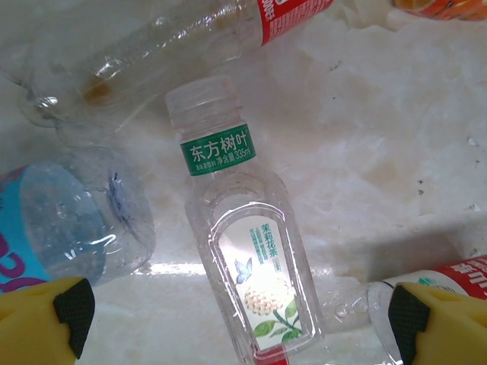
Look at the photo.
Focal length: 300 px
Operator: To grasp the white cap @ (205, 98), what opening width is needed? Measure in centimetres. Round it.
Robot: 2
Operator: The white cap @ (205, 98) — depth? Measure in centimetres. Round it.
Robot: 15
